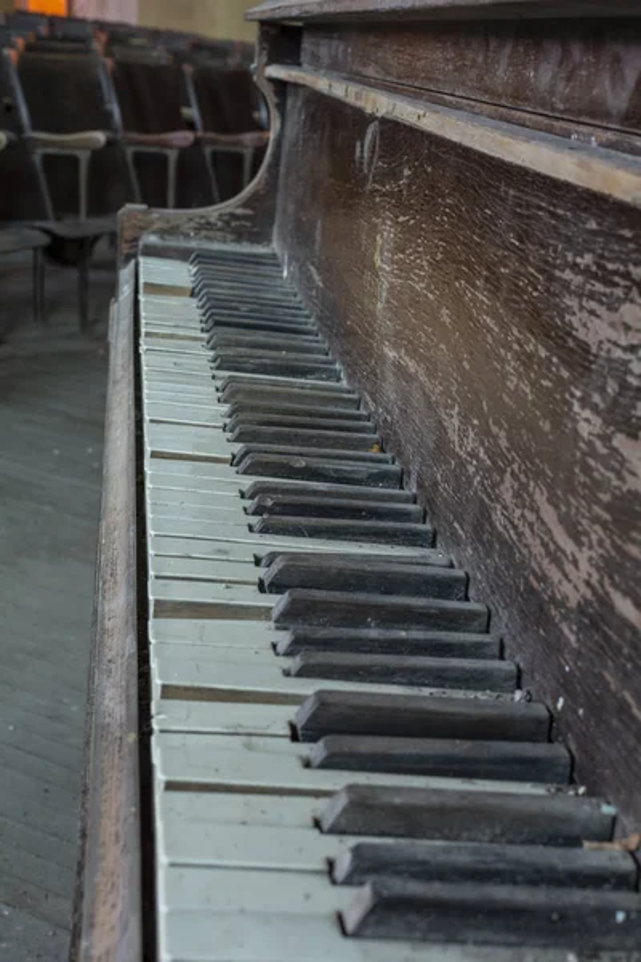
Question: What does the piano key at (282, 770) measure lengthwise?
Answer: Approximately 13.7 centimeters

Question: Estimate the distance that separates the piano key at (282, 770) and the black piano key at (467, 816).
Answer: Approximately 6.4 centimeters

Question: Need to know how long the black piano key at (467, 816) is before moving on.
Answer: Approximately 9.6 centimeters

